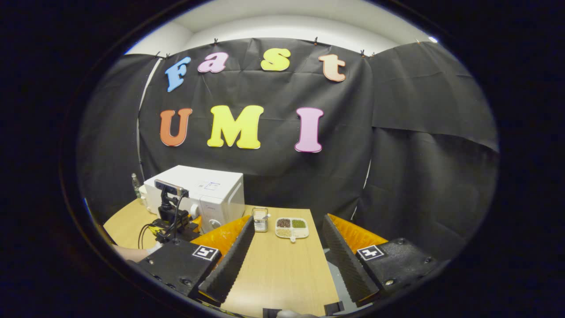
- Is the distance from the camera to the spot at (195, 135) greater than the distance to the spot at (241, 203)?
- Yes
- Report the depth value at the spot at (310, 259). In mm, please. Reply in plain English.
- The scene depth at the spot at (310, 259) is 415 mm.
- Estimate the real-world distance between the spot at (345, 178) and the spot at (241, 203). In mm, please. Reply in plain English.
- In the real scene, the spot at (345, 178) and the spot at (241, 203) are separated by 667 mm, point to point.
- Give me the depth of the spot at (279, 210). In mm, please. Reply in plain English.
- The distance between the lens and the spot at (279, 210) is 775 mm.
